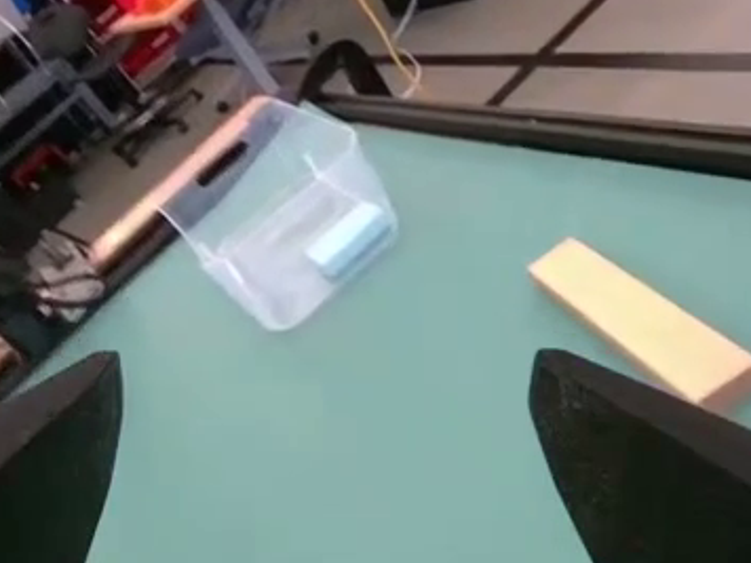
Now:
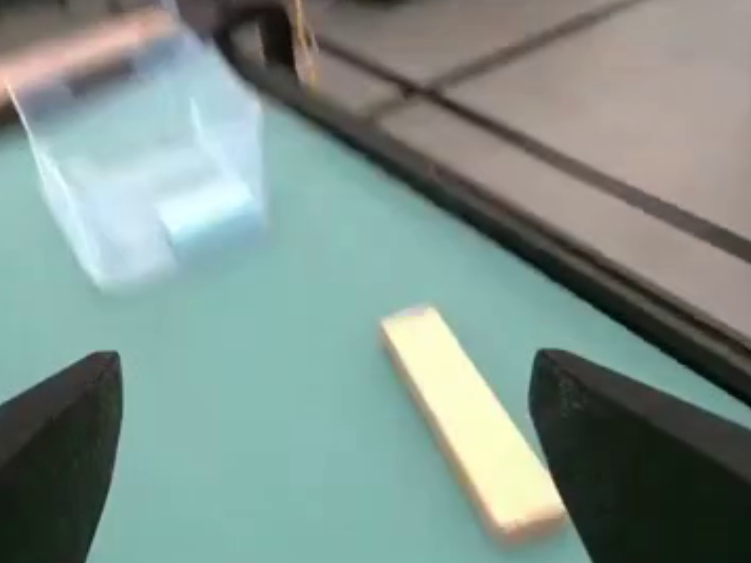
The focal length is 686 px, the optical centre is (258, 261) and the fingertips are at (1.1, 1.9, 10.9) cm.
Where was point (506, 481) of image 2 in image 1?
[682, 355]
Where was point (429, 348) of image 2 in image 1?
[577, 273]
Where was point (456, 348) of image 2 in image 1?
[604, 263]
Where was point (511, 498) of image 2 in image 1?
[692, 369]
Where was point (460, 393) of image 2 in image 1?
[615, 297]
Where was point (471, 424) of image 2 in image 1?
[632, 321]
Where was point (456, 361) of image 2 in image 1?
[607, 273]
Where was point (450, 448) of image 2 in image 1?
[621, 346]
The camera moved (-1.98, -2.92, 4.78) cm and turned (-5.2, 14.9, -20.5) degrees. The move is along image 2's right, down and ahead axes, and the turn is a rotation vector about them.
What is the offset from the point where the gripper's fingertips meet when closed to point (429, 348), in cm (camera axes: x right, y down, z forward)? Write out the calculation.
Match in image 1: (577, 273)
Lens distortion: small
Without the rotation = (577, 273) rotated by (5.2, -14.9, 20.5) degrees = (371, 285)
Parallax in y = 285 - 348 = -63 px
Pixels from centre = 285 - 261 = 24 px
Depth = (focal length × move down - pixels from centre × move ahead) / parallax = (686 × (-2.92) - 24 × 4.78) / (-63) = (-2003.12 - 114.72) / (-63) = -2117.84 / (-63) = 33.6 cm
Right of the camera = (x - centre x) × depth / focal length = (429 - 258) × 33.6 / 686 = 8.4 cm
Down from the camera = (y - centre y) × depth / focal length = (348 - 261) × 33.6 / 686 = 4.3 cm
Offset = (right, down, depth) - fingertips = (8.4, 4.3, 33.6) - (1.1, 1.9, 10.9) = (7.3, 2.4, 22.7) cm
Would the fingertips close on that exact spot? no
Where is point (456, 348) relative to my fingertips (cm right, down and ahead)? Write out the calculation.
Match in image 1: (604, 263)
Lens distortion: small
Without the rotation = (604, 263) rotated by (5.2, -14.9, 20.5) degrees = (395, 285)
Parallax in y = 285 - 348 = -63 px
Pixels from centre = 285 - 261 = 24 px
Depth = (focal length × move down - pixels from centre × move ahead) / parallax = (686 × (-2.92) - 24 × 4.78) / (-63) = (-2003.12 - 114.72) / (-63) = -2117.84 / (-63) = 33.6 cm
Right of the camera = (x - centre x) × depth / focal length = (456 - 258) × 33.6 / 686 = 9.7 cm
Down from the camera = (y - centre y) × depth / focal length = (348 - 261) × 33.6 / 686 = 4.3 cm
Offset = (right, down, depth) - fingertips = (9.7, 4.3, 33.6) - (1.1, 1.9, 10.9) = (8.6, 2.4, 22.7) cm
Would the fingertips close on that exact spot? no
